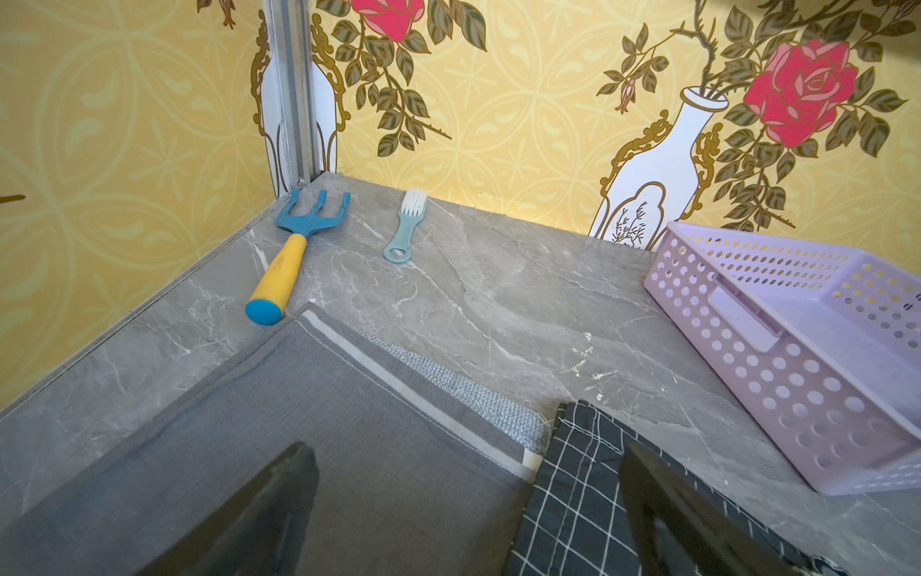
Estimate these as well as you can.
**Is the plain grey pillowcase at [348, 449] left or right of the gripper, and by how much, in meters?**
For the plain grey pillowcase at [348, 449]: 0.071 meters left.

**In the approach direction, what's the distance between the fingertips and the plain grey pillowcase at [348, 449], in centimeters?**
That'd be 7.1 centimeters.

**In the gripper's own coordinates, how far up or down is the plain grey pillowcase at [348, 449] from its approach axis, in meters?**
The gripper's vertical error to the plain grey pillowcase at [348, 449], expressed in its own frame, is 0.091 meters down.

